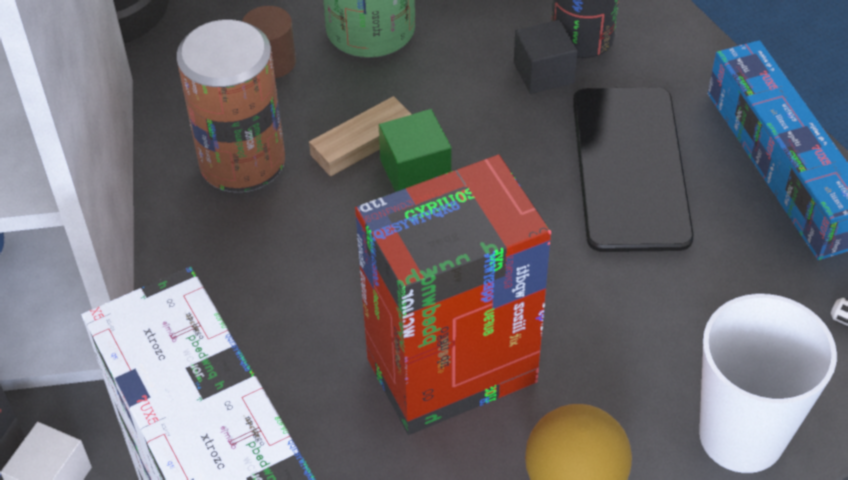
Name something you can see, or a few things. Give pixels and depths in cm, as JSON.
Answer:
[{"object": "cup", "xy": [761, 365], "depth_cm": 92.8}]

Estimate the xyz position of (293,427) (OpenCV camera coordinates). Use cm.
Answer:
(-8.7, 12.5, 95.3)

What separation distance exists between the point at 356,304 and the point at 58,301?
8.25 inches

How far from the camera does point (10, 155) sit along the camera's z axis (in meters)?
0.866

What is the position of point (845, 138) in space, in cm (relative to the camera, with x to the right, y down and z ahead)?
(62.4, -15.0, 211.1)

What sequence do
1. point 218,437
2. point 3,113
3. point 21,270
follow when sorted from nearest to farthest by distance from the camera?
point 218,437
point 3,113
point 21,270

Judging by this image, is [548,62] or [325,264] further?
[548,62]

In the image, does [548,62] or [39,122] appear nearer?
[39,122]

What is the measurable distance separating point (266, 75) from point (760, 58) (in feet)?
1.248

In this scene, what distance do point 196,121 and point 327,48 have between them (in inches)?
7.27

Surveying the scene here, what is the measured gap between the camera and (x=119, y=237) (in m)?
0.983

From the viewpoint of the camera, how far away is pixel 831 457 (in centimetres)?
93.3

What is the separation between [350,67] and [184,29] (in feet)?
0.485

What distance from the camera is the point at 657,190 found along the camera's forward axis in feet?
3.495

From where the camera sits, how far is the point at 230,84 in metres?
0.986

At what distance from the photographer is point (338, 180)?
3.565 feet

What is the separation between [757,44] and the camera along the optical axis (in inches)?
43.46

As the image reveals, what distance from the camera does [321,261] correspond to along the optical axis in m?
1.039
